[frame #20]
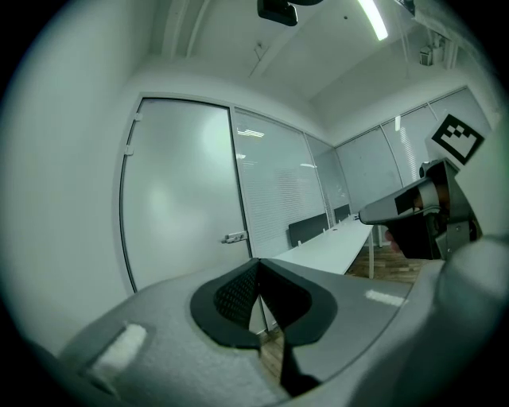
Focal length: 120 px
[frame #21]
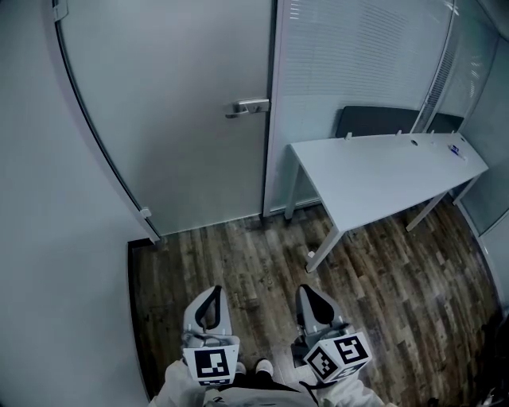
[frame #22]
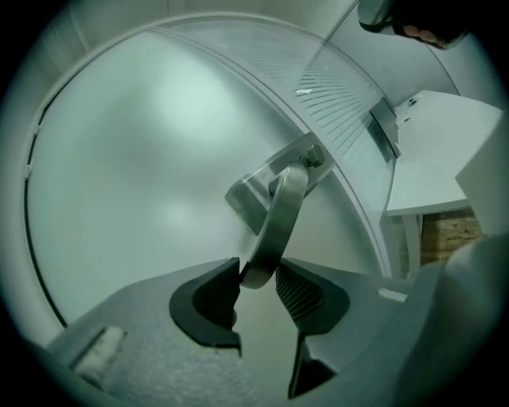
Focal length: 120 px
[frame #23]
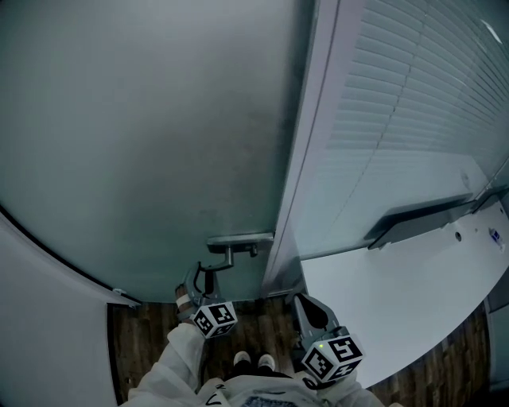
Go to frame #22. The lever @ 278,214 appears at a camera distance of 0.08 meters.
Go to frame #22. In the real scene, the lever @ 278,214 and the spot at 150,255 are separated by 0.19 meters, point to point.
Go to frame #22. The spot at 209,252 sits 0.16 meters from the camera.
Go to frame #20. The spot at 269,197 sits 1.10 meters from the camera.
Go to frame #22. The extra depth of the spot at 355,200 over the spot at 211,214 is 0.06 meters.
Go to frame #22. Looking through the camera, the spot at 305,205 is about 0.22 meters away.
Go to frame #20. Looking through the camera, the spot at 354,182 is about 1.96 meters away.
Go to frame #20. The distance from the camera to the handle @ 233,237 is 0.86 meters.
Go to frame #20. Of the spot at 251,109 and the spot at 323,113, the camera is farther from the spot at 323,113.
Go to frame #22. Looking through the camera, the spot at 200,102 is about 0.18 meters away.
